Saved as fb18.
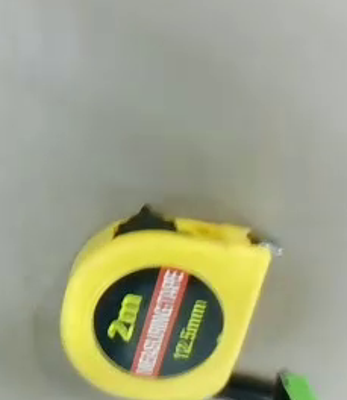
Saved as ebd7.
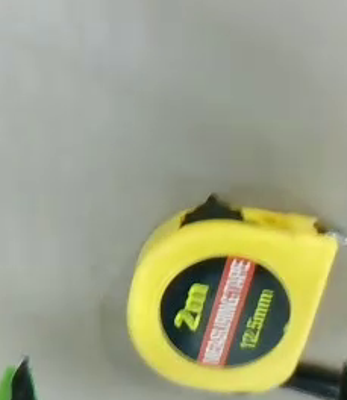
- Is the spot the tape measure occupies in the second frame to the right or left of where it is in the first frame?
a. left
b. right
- b. right
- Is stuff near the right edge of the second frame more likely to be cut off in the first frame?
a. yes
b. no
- b. no
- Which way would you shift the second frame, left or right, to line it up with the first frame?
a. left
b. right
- a. left
